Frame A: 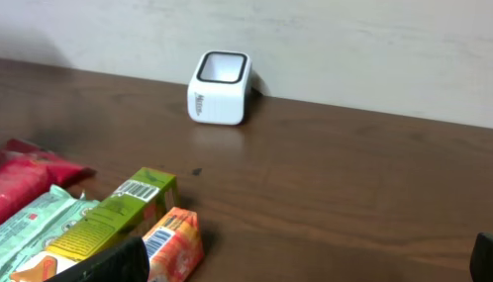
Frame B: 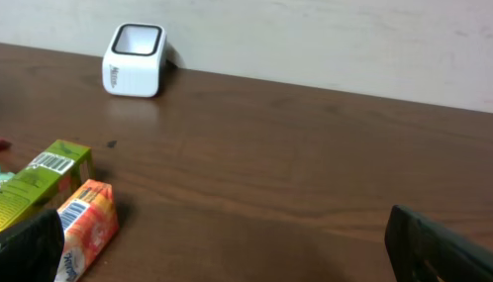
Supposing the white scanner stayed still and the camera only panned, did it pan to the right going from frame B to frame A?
No.
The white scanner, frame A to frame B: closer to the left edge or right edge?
Left edge.
